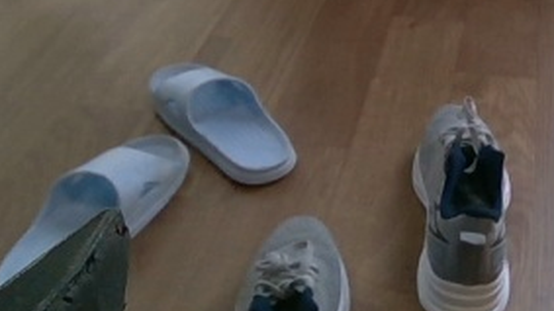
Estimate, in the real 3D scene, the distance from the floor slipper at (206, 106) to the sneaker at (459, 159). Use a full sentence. Between the floor slipper at (206, 106) and the sneaker at (459, 159), the distance is 364 mm.
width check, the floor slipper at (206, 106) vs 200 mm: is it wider No
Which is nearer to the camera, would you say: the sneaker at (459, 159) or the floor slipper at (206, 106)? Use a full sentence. Of the sneaker at (459, 159) and the floor slipper at (206, 106), the one in front from the camera's view is the sneaker.
